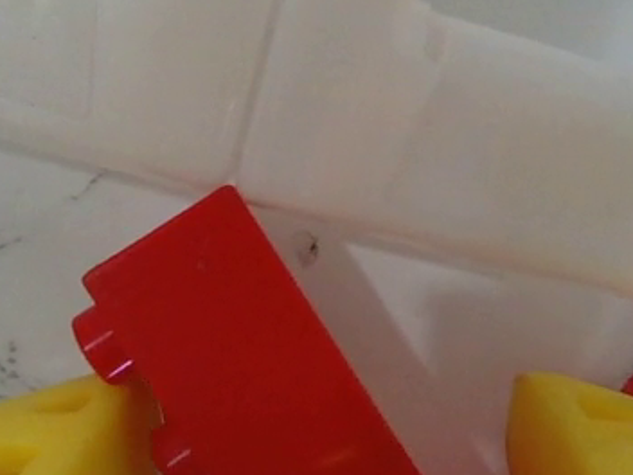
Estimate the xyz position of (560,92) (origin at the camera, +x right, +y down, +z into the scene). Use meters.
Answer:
(0.040, -0.024, 0.115)

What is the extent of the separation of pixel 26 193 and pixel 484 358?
0.246 feet

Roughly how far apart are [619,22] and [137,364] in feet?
0.31

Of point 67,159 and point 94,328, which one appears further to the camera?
point 67,159

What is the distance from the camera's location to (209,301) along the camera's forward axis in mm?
83

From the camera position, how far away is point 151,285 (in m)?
0.08

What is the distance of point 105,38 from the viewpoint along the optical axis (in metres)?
0.11

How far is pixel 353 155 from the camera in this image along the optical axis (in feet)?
0.36

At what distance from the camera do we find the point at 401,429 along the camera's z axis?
112 mm

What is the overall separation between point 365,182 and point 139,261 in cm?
4.1

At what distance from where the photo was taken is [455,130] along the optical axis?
11.3 centimetres

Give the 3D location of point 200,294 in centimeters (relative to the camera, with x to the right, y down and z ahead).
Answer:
(-1.3, 0.6, 8.3)

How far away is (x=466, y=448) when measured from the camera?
0.11 meters

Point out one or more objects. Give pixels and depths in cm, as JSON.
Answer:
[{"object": "red oblong lego", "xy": [272, 418], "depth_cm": 8.1}]

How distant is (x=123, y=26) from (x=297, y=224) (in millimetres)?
41

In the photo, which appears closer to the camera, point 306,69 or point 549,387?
point 549,387

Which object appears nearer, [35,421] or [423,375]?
[35,421]

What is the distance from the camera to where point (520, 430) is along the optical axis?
0.282 ft
